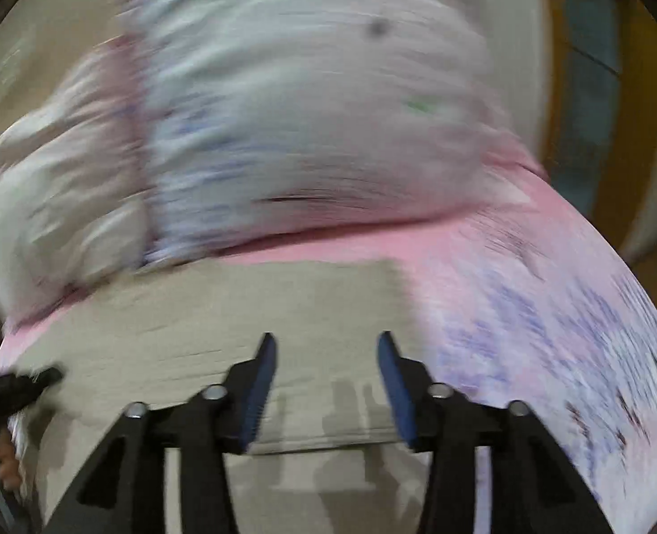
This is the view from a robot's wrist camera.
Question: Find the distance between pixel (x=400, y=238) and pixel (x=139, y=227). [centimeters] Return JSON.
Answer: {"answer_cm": 31.1}

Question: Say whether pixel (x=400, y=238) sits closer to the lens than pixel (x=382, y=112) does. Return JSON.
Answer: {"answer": false}

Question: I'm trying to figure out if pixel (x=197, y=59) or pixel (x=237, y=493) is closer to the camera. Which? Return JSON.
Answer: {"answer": "pixel (x=237, y=493)"}

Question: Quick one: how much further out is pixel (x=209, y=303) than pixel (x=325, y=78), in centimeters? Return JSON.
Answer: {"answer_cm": 5.1}

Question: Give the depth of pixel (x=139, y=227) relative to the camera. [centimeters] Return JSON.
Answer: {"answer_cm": 28.4}

